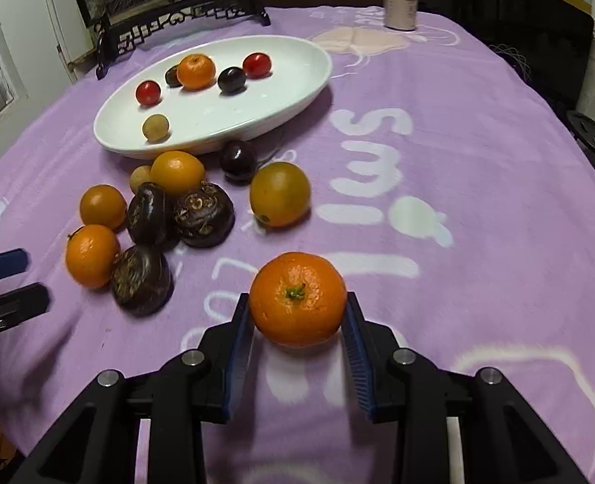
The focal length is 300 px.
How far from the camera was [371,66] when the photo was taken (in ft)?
1.007

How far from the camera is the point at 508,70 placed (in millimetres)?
289

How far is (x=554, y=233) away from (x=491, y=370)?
0.513ft

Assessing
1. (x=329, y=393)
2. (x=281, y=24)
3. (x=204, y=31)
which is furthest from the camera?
(x=204, y=31)

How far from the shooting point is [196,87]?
28.8 cm

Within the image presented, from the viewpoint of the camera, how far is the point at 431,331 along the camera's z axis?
5.13 inches

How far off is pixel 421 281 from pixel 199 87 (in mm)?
303

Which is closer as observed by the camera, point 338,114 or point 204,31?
point 338,114

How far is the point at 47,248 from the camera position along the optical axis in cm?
18.3

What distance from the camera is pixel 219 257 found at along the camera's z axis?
171 mm

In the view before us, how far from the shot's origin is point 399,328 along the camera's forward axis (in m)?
0.134

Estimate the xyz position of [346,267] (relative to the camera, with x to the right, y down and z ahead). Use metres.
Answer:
(0.027, 0.014, 0.159)

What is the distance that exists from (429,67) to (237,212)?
0.309 metres

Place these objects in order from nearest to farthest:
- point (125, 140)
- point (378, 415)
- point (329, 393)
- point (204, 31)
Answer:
point (378, 415) < point (329, 393) < point (125, 140) < point (204, 31)

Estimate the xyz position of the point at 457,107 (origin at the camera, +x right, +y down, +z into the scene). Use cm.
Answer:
(16.1, -13.3, 24.3)

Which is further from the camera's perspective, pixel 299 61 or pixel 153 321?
pixel 299 61

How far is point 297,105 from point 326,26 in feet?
1.275

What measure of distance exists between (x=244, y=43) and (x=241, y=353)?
386 mm

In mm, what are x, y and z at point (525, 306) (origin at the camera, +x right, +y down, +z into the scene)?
(127, 38, 126)

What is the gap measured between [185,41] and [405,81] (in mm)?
485

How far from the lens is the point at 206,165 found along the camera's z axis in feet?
0.720

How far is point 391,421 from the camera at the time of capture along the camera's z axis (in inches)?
2.51

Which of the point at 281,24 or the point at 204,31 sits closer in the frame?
the point at 281,24
